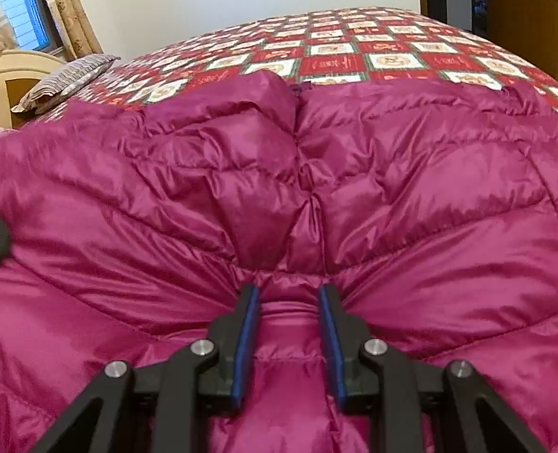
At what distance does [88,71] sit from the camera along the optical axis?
43.73 inches

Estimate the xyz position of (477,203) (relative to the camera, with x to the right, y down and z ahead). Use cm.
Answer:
(9.6, -1.1, 11.6)

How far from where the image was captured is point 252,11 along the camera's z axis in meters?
1.648

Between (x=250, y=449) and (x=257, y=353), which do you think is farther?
(x=257, y=353)

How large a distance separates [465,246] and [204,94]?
186 millimetres

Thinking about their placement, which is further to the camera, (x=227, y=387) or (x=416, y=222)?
(x=416, y=222)

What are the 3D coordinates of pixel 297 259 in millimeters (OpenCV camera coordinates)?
(8, 15, 133)

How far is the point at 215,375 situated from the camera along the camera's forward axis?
6.9cm

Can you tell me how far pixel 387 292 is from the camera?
115mm

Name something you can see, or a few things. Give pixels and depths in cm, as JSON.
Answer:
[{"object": "striped pillow", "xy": [64, 82], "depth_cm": 97.3}]

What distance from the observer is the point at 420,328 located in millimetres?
100

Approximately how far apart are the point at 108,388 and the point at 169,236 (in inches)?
3.54

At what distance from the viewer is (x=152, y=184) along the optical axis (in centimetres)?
14.7

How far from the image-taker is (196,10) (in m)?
1.594

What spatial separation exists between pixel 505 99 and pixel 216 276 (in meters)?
0.234

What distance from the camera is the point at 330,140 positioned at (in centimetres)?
16.0

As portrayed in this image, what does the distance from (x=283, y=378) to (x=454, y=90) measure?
0.690ft
